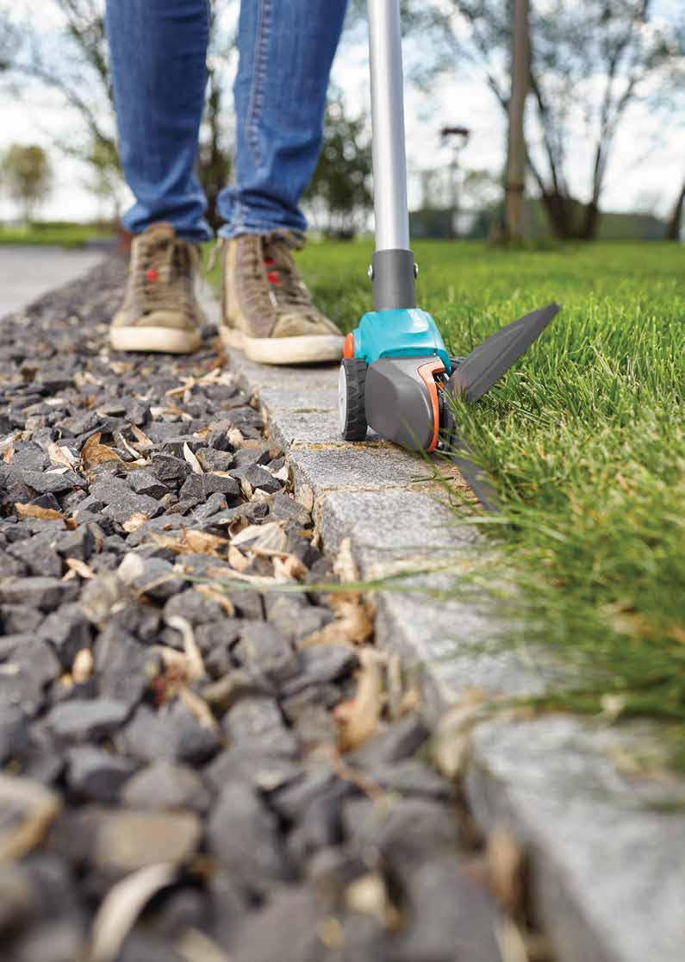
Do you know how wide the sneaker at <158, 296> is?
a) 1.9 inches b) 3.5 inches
b) 3.5 inches
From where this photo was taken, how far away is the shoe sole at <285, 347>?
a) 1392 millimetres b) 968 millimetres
a) 1392 millimetres
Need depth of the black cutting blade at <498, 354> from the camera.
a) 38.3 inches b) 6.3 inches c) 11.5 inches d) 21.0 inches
a) 38.3 inches
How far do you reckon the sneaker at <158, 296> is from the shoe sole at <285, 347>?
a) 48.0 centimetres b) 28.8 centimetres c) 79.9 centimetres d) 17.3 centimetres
b) 28.8 centimetres
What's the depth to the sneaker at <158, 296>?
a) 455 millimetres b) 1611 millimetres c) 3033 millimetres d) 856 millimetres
b) 1611 millimetres
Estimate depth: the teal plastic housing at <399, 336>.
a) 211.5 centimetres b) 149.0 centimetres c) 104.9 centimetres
c) 104.9 centimetres
